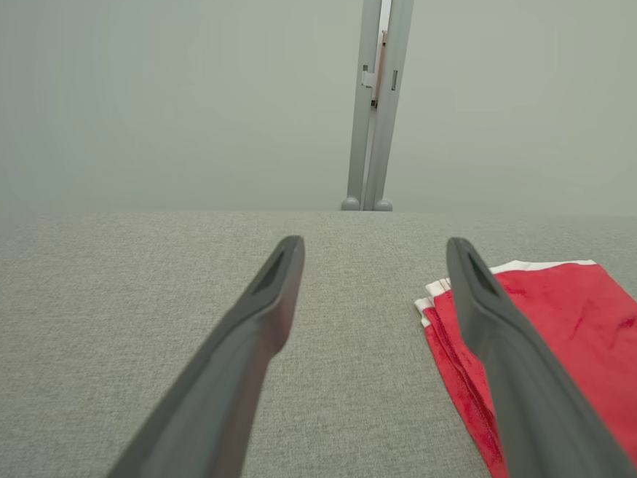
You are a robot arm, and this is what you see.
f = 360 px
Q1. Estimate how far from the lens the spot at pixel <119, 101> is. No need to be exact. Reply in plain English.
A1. The spot at pixel <119, 101> sits about 63 cm away.

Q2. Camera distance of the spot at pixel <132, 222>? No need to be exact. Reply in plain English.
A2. The camera is 38 cm from the spot at pixel <132, 222>.

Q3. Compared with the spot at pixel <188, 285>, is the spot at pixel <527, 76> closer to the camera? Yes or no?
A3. No.

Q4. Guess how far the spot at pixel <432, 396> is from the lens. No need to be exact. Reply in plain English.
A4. Around 21 cm.

